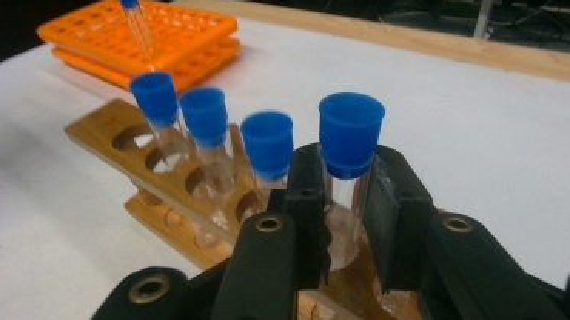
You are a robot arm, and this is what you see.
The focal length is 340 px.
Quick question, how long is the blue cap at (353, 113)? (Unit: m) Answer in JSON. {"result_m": 0.019}
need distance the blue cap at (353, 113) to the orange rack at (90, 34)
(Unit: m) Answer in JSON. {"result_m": 0.433}
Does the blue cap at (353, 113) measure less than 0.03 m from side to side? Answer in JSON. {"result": true}
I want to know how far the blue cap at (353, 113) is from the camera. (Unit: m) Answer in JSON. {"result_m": 0.074}
